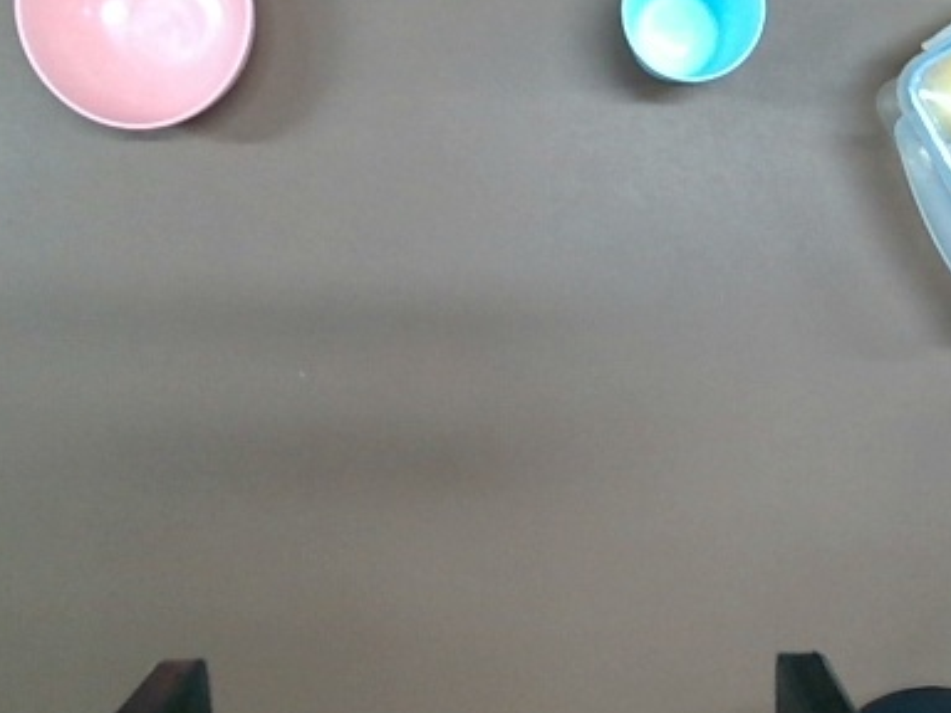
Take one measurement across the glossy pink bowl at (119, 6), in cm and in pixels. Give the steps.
Physical span ≈ 13.0 cm
Edge pixels: (16, 6), (251, 6)
Apparent span = 251 − 16 = 235 px
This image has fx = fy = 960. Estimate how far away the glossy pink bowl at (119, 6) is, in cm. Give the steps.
Depth = focal length × physical span / apparent span = 960 × 13.0 / 235 = 53.1 cm
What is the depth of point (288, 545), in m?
0.626
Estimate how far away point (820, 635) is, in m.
0.633
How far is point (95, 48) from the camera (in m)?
0.569
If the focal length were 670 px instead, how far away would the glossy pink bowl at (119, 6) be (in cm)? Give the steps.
Depth = focal length × physical span / apparent span = 670 × 13.0 / 235 = 37.1 cm
